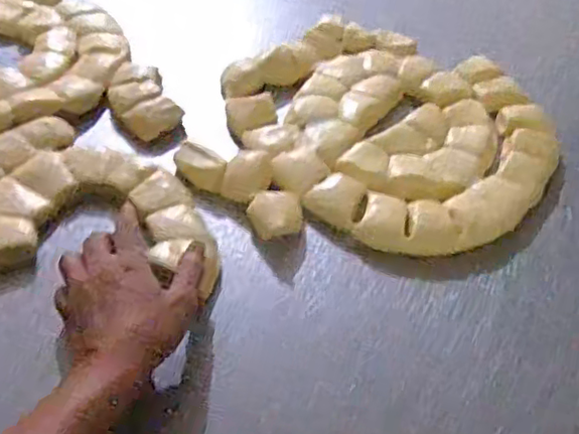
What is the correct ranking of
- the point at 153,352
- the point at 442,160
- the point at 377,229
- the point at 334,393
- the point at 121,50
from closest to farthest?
the point at 153,352, the point at 334,393, the point at 377,229, the point at 442,160, the point at 121,50

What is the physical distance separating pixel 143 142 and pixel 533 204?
14.98 inches

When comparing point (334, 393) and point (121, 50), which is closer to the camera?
point (334, 393)

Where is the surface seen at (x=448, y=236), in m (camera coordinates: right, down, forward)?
(0.138, 0.017, 0.537)

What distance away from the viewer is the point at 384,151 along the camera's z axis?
60.3cm

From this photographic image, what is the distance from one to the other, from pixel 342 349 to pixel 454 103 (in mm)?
308

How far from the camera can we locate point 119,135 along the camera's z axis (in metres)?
0.619

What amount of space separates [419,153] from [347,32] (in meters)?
0.196

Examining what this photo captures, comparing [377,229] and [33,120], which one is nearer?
[377,229]

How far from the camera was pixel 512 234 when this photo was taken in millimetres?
557

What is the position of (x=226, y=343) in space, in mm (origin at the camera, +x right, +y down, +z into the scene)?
(-48, 95, 473)

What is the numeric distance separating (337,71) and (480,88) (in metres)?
0.164

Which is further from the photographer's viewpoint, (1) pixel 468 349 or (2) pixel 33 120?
(2) pixel 33 120

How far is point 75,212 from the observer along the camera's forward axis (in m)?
0.540

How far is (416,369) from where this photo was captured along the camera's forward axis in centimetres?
47.8

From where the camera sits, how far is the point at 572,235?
0.562 m

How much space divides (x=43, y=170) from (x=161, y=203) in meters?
0.115

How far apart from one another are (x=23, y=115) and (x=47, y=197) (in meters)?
0.103

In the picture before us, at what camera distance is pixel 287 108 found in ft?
2.139

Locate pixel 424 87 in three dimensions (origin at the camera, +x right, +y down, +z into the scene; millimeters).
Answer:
(147, -141, 672)

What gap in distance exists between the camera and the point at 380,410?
459mm

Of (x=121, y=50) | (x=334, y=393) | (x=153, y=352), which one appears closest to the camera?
(x=153, y=352)

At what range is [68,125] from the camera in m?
0.609
